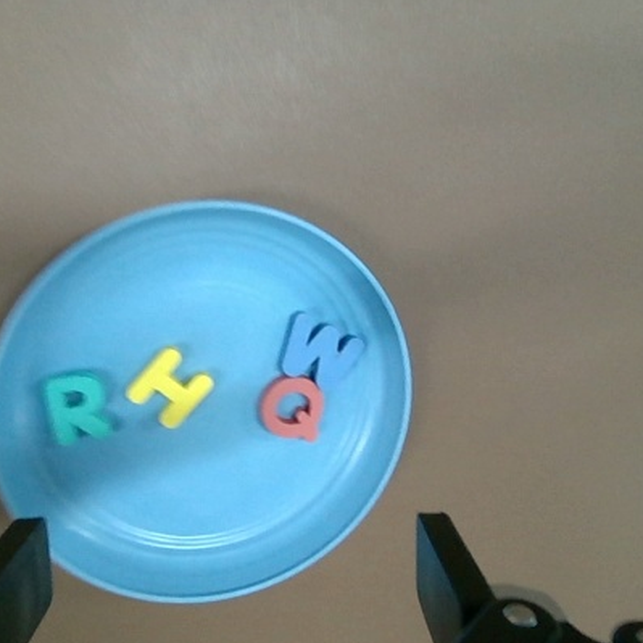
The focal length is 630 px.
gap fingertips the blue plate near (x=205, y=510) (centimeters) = 16.4
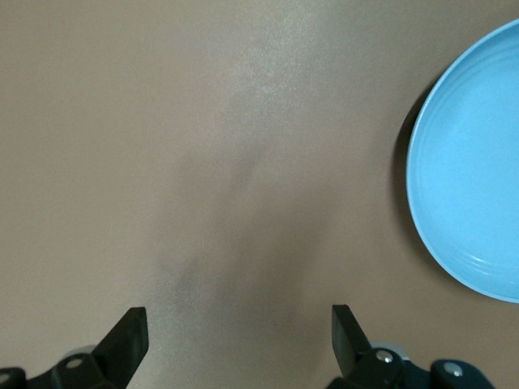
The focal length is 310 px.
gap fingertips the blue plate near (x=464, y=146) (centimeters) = 19.8
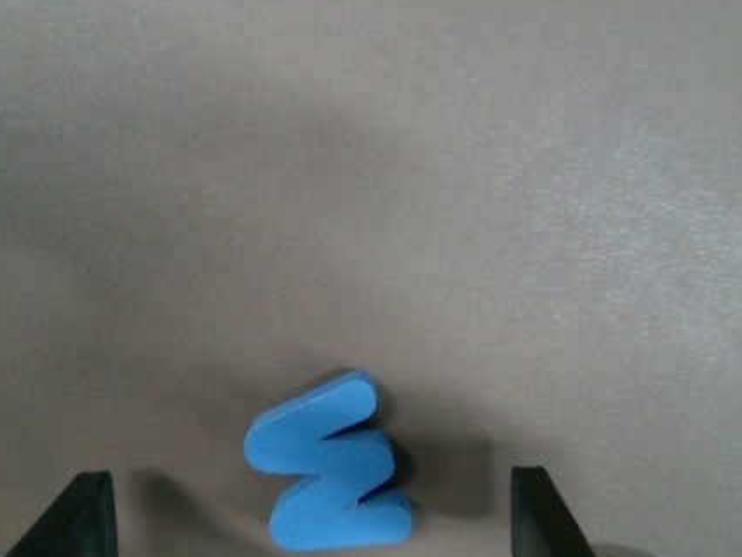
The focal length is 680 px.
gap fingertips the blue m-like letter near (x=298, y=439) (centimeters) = 2.1
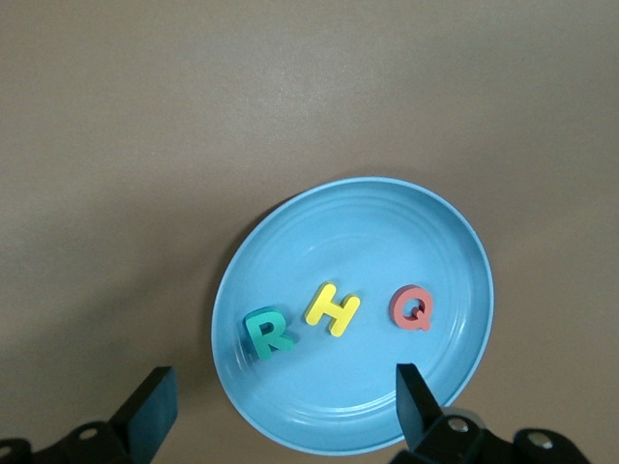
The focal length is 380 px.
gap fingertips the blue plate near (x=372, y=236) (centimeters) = 12.5
